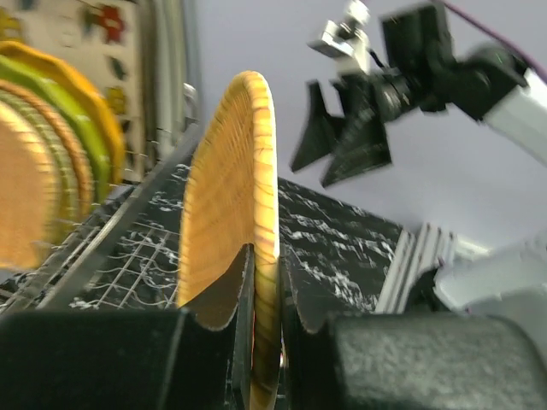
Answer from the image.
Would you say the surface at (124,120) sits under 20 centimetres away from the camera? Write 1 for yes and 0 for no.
0
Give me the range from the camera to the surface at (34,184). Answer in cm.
Roughly 28.8 centimetres.
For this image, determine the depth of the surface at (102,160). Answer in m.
Roughly 0.353 metres.
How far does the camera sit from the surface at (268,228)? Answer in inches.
Roughly 4.9 inches.
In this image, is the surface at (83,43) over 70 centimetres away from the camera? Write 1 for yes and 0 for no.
0
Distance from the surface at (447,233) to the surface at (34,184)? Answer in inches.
Roughly 35.1 inches.
